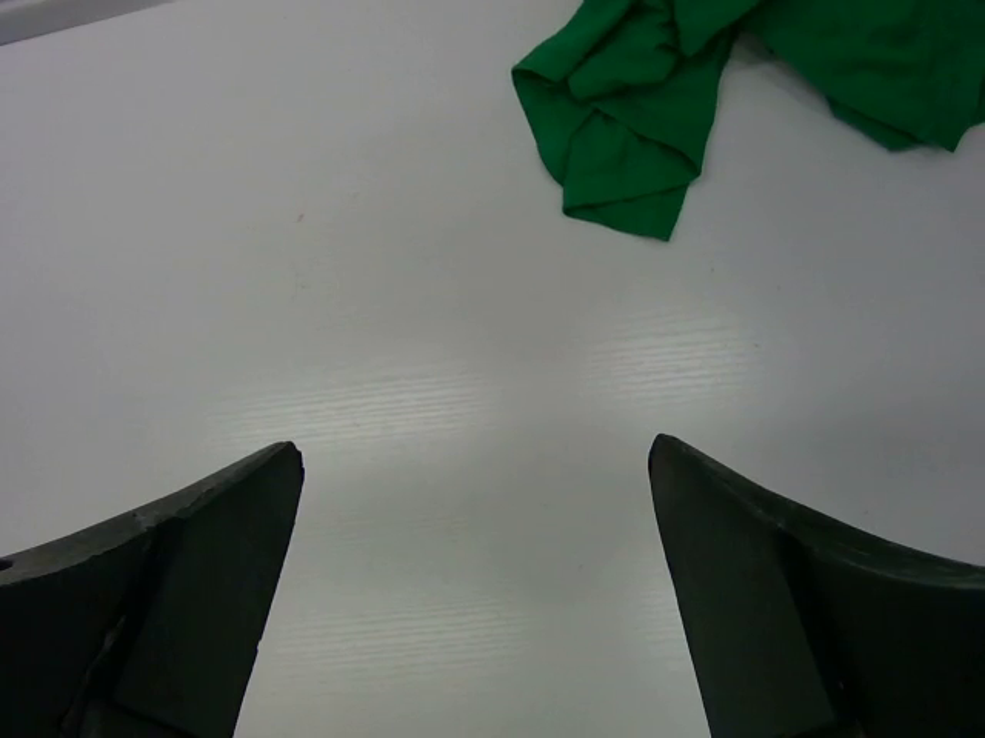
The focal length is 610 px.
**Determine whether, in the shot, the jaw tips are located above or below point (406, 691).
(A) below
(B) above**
B

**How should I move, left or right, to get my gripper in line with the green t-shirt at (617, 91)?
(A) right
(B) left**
A

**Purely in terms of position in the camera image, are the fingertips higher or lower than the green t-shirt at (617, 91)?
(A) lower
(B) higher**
A

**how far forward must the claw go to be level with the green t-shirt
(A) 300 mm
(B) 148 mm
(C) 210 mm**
A

